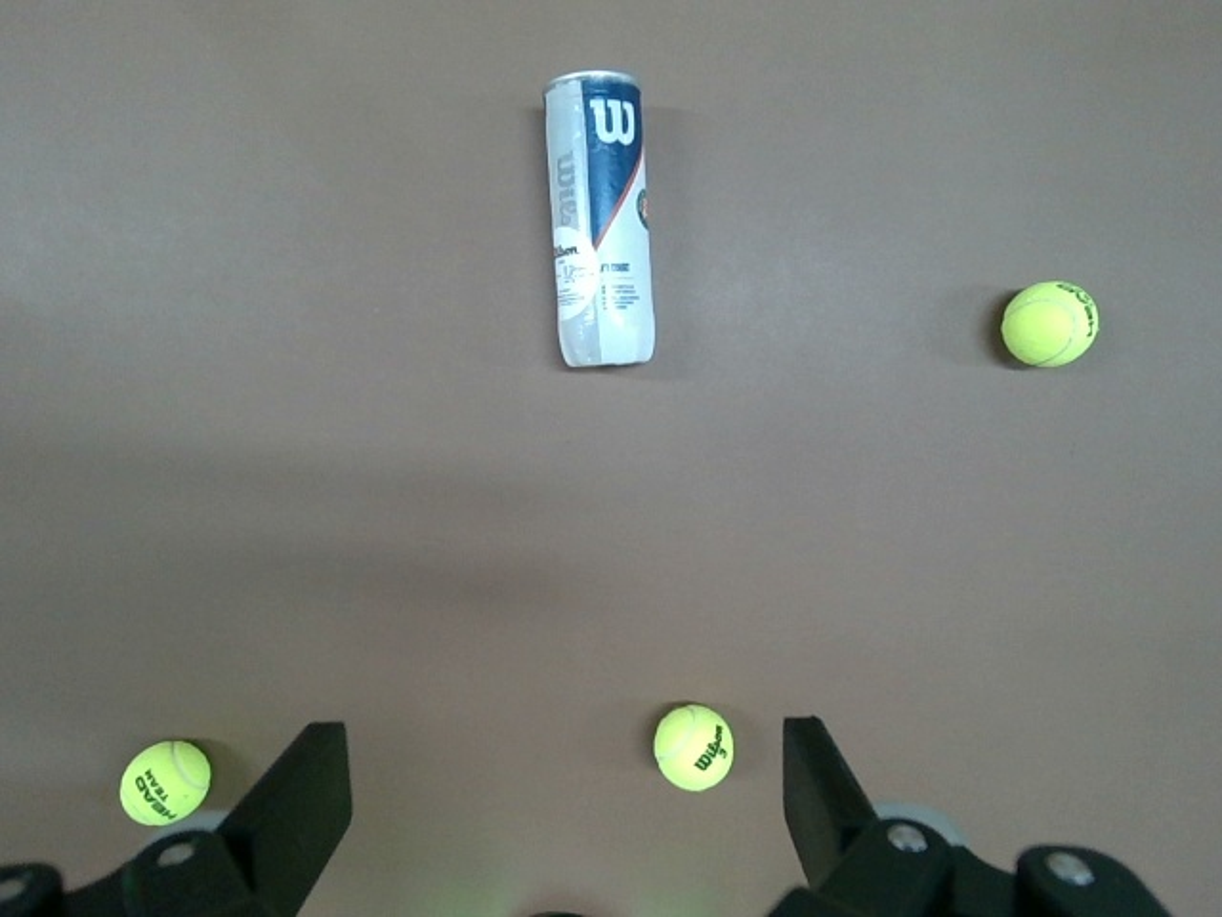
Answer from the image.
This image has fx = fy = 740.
What's the grasp width for the can (centimeters)? Approximately 7.1 cm
What would the can measure tip to tip (centimeters)? Approximately 21.1 cm
Hey, which is nearer the camera, the ball @ (694, 744) or the can? The can
